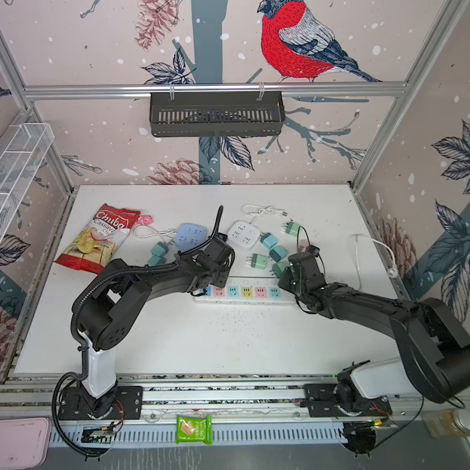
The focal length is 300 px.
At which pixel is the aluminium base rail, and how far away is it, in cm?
(275, 410), 74.1 cm
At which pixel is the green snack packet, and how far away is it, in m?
(187, 429), 0.702 m
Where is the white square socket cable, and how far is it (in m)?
(258, 211), 1.129 m
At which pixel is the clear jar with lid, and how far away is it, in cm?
(445, 423), 65.4 cm
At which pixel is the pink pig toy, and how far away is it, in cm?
(145, 220), 110.2 cm
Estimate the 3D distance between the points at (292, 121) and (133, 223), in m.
0.67
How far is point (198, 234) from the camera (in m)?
1.06
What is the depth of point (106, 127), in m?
1.07
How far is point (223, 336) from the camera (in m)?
0.86
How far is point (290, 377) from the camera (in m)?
0.81
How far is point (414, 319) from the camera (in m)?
0.46
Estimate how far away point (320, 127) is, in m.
1.08
